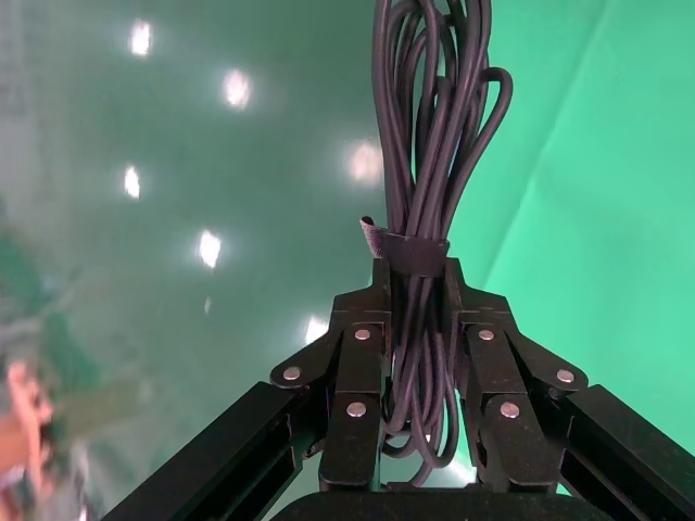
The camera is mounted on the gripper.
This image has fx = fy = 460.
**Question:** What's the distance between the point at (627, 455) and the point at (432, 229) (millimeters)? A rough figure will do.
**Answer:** approximately 80 millimetres

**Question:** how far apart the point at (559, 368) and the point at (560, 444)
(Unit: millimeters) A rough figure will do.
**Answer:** approximately 16 millimetres

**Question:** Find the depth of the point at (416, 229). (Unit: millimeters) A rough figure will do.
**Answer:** approximately 145 millimetres

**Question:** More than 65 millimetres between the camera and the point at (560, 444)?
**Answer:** yes

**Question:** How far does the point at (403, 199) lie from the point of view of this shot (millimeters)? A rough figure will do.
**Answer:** approximately 147 millimetres

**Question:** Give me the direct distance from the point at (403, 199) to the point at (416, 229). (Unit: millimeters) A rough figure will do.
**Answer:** approximately 11 millimetres

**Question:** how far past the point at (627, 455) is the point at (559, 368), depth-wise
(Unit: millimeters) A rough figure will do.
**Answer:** approximately 22 millimetres

